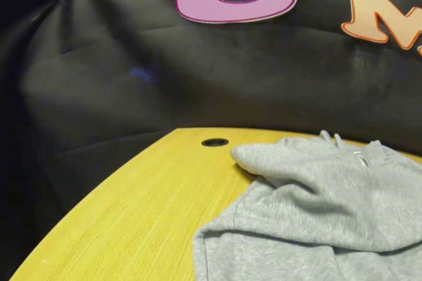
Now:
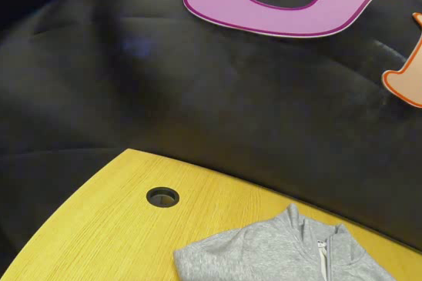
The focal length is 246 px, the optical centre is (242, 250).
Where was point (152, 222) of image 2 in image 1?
[208, 155]
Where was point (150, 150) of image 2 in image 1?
[196, 125]
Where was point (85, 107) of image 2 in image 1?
[133, 100]
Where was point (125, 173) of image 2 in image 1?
[177, 139]
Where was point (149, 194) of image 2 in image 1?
[203, 143]
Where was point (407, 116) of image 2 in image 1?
[379, 51]
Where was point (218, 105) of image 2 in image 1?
[238, 76]
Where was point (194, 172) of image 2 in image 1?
[238, 130]
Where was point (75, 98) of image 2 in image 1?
[121, 95]
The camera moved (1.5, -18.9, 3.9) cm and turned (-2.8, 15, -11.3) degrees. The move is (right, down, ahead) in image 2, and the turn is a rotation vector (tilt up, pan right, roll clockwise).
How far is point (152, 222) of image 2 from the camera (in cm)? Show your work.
Same point in image 1: (208, 155)
Lens distortion: too large to triangulate
Depth ≈ 34.3 cm
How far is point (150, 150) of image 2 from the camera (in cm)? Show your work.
Same point in image 1: (196, 125)
Lens distortion: too large to triangulate
Depth ≈ 45.2 cm
